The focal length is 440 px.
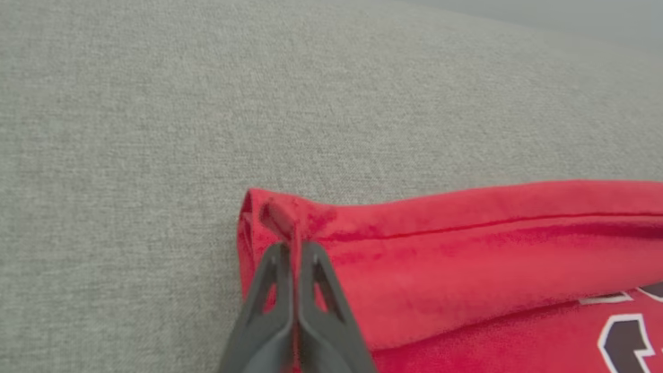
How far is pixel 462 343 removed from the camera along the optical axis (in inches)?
5.91

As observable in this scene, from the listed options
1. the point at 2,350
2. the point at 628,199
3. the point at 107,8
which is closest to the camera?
the point at 2,350

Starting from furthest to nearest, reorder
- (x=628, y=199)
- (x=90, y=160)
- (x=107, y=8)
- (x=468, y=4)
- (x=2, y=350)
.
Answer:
(x=468, y=4) > (x=107, y=8) > (x=628, y=199) > (x=90, y=160) > (x=2, y=350)

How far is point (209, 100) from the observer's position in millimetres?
198

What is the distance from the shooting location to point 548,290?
162 millimetres

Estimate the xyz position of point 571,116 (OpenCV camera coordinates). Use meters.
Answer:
(0.152, -0.044, 0.292)

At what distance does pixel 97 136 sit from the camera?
0.544 feet

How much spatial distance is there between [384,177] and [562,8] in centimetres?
72.4

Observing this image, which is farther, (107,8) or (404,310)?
(107,8)

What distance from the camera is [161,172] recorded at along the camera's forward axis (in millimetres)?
163

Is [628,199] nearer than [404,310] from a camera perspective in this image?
No

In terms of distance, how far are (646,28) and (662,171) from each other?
0.710 metres

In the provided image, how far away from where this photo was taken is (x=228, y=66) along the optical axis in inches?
8.69

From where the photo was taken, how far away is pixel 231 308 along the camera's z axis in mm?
135

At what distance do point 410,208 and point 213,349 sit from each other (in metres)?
0.083

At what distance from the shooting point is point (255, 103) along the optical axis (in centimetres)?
20.6

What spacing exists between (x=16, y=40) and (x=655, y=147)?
36.9 centimetres

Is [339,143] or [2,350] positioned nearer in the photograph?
[2,350]

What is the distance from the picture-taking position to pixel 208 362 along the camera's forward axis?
12.3cm

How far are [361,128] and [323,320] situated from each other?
0.489 ft

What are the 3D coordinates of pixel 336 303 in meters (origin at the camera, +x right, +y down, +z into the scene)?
(0.001, 0.022, 0.082)

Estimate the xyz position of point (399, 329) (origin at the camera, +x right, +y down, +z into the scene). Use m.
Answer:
(0.021, 0.045, 0.136)

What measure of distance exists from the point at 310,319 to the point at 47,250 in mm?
101
